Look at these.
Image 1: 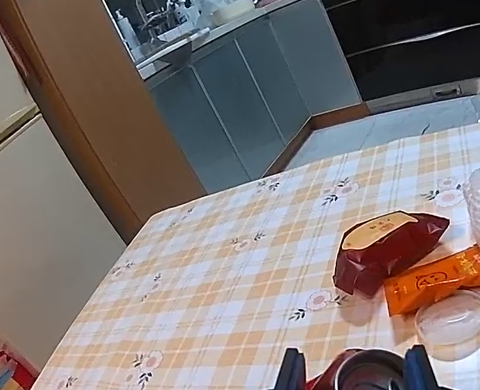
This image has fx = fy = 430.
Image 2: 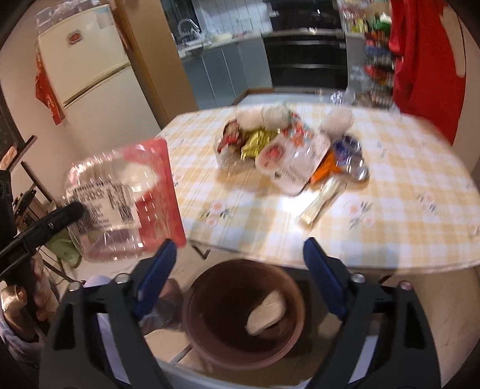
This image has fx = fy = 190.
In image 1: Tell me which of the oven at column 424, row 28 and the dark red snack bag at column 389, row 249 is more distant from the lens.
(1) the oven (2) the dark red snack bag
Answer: 1
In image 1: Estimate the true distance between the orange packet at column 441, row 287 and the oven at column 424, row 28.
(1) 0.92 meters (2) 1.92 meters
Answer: 2
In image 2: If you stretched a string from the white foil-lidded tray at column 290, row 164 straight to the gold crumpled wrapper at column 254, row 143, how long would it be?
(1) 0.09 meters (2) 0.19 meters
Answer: 1
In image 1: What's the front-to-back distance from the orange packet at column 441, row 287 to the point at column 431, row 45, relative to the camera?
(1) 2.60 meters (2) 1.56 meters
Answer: 2
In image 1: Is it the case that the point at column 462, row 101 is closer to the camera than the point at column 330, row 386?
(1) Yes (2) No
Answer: 2
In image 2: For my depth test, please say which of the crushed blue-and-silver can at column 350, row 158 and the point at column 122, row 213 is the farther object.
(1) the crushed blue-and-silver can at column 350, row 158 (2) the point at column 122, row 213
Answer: 1
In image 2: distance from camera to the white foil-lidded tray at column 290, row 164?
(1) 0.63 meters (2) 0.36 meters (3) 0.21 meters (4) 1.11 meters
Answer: 2
